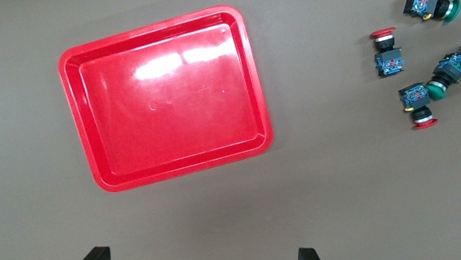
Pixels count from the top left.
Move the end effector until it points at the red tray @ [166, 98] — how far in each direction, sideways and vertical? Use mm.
Left by 97 mm and up by 91 mm

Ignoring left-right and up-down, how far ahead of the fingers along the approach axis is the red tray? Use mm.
422 mm

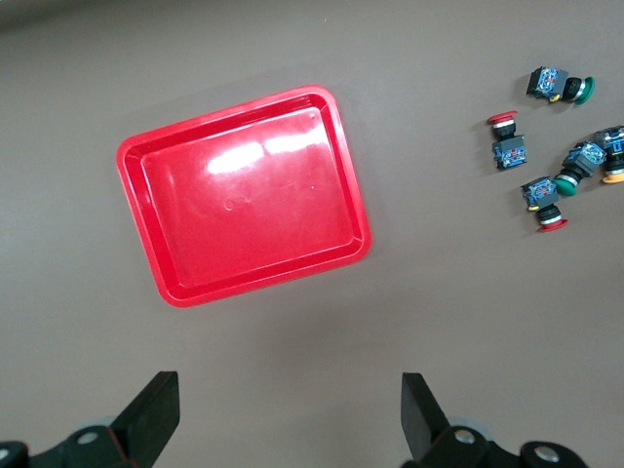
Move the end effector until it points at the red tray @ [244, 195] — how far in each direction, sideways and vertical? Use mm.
Left by 98 mm and up by 91 mm

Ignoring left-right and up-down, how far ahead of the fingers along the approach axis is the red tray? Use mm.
422 mm

